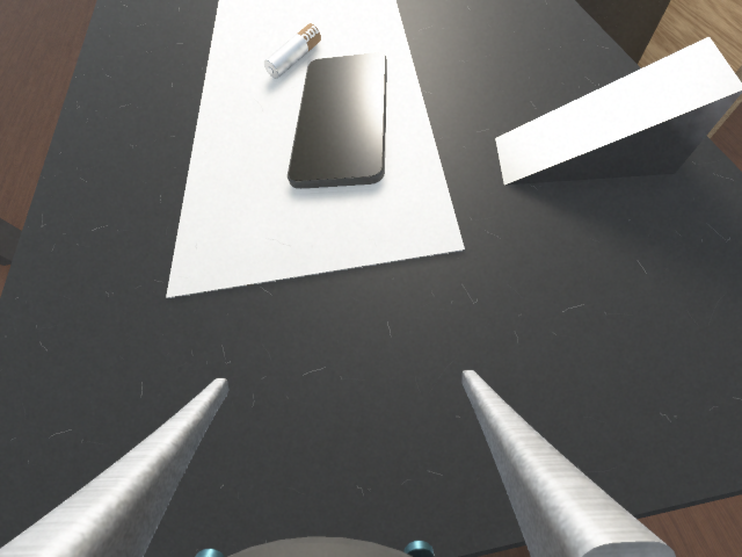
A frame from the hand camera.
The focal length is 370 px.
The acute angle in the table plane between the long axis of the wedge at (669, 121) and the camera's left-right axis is 2 deg.
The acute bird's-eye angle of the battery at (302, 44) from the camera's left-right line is 54 deg.
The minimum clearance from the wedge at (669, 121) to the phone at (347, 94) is 8.5 cm.
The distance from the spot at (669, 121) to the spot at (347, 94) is 23.1 cm.
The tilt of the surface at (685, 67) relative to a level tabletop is 29 deg.
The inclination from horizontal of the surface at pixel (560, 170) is 90 deg.
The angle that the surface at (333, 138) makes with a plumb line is 90 deg.
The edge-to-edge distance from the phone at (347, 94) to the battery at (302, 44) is 1.7 cm.
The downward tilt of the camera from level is 61 deg.
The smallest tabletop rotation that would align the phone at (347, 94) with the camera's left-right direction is 88 deg.
